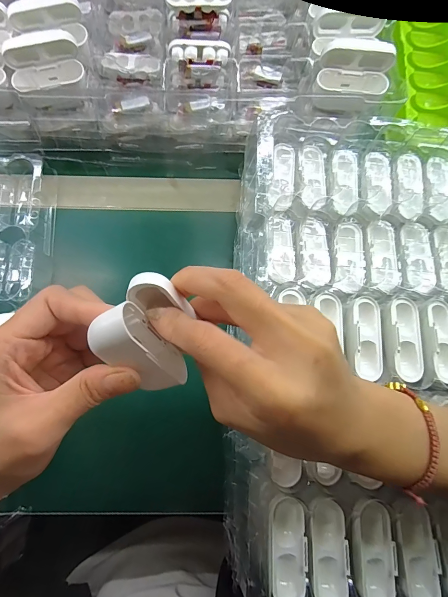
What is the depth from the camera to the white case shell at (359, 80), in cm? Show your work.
Opposite edges: (312, 84), (390, 84)
Real size parallel to the image plane ≈ 7.3 cm
Size in pixels = 390 − 312 = 78 px
Focal length ≈ 310 px
Distance from the camera = focal length × real size / size in pixels = 310 × 7.3 / 78 = 29.0 cm
